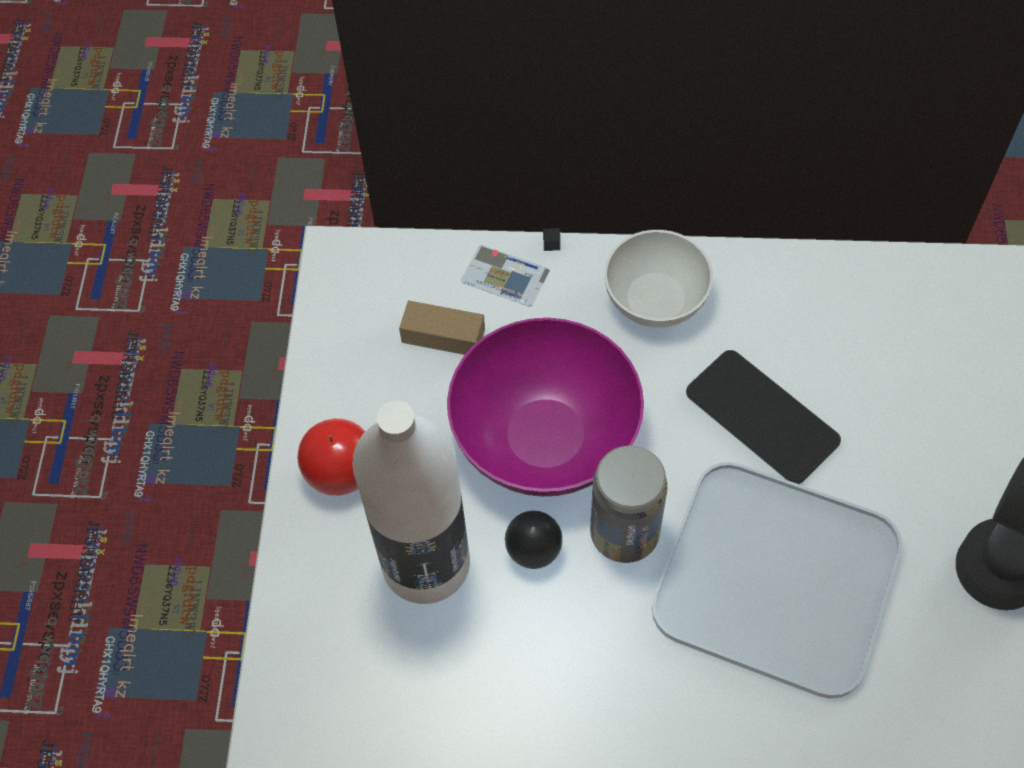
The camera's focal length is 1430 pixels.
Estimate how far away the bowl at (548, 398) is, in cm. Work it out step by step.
Actual size ≈ 19.0 cm
Opposite edges: (478, 469), (609, 338)
Size in the image = √((609 - 478)² + (469 - 338)²) = 185 px
Distance = focal length × actual size / size in the image = 1430 × 19.0 / 185 = 146.9 cm
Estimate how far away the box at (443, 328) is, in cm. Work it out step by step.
Actual size ≈ 8.7 cm
Opposite edges: (402, 321), (482, 336)
Size in the image = √((482 - 402)² + (336 - 321)²) = 81 px
Distance = focal length × actual size / size in the image = 1430 × 8.7 / 81 = 153.6 cm
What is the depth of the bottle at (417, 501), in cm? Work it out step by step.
Actual size ≈ 8.4 cm
Opposite edges: (364, 509), (461, 495)
Size in the image = √((461 - 364)² + (509 - 495)²) = 98 px
Distance = focal length × actual size / size in the image = 1430 × 8.4 / 98 = 122.6 cm
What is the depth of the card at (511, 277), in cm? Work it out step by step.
Actual size ≈ 8.5 cm
Opposite edges: (470, 263), (540, 288)
Size in the image = √((540 - 470)² + (288 - 263)²) = 74 px
Distance = focal length × actual size / size in the image = 1430 × 8.5 / 74 = 164.3 cm
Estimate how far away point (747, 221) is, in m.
2.158
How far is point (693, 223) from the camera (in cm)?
217.0
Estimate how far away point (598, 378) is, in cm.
147.9
